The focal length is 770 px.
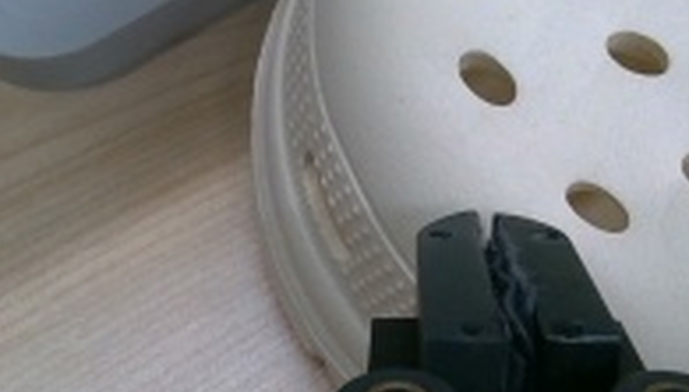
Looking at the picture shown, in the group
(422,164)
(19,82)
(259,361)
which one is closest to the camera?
(422,164)

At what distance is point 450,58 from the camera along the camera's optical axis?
122mm

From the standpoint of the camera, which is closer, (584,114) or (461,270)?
(461,270)

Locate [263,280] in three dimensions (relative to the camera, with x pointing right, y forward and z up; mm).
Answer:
(-17, 162, -18)

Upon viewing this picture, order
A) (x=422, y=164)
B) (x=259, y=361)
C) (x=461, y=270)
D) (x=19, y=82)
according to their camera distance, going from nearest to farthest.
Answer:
(x=461, y=270) < (x=422, y=164) < (x=259, y=361) < (x=19, y=82)

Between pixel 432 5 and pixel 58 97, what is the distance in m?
0.094

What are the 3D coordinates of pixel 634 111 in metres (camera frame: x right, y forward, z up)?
(0.046, 0.119, 0.013)

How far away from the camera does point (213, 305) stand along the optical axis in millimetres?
160

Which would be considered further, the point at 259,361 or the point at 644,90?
the point at 259,361

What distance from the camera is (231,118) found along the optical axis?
0.585ft

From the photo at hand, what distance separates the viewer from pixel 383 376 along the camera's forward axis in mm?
76

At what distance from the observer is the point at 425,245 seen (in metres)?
0.098

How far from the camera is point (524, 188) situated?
110 mm

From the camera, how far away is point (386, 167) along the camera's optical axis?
0.115 m

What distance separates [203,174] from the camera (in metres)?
0.172

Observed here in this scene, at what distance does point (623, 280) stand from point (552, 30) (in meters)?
0.050

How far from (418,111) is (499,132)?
1.3 centimetres

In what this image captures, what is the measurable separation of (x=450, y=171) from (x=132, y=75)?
9.7 cm

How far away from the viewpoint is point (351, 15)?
0.126 meters

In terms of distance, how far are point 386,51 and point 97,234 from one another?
7.9cm

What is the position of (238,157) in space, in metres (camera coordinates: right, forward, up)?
(-0.023, 0.174, 0.008)

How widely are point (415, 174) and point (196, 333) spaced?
0.067m

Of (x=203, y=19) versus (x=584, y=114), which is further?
(x=203, y=19)
